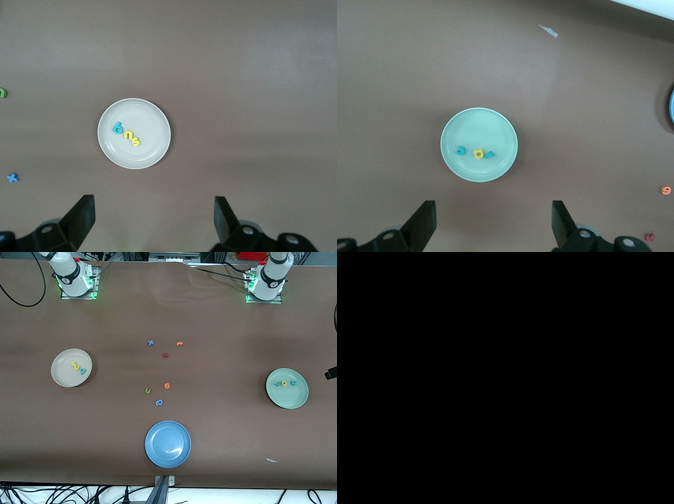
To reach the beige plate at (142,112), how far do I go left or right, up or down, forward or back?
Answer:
left 0.059 m, then up 0.051 m, then forward 0.406 m
